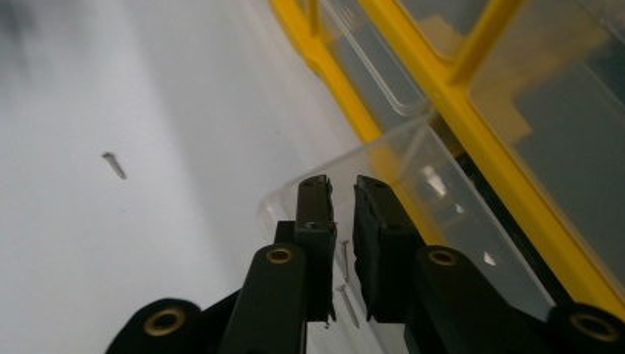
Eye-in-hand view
**Question:** How far away from the viewer does the point at (170, 201) sit? Reply in plain English.
**Answer:** Looking through the camera, the point at (170, 201) is about 24.1 cm away.

**Question:** How far is the point at (380, 108) from where the picture was taken? Reply in plain English.
**Answer:** The point at (380, 108) is at a depth of 21.2 cm.

**Question:** So how far away from us is the point at (42, 59) in this picture? Reply in plain English.
**Answer:** In this image, the depth of the point at (42, 59) is roughly 29.0 cm.

**Question:** Which is the more distant of the point at (137, 233) and the point at (420, 63)? Reply in plain English.
**Answer:** Comparing the point at (420, 63) and the point at (137, 233), the more distant object is the point at (137, 233).

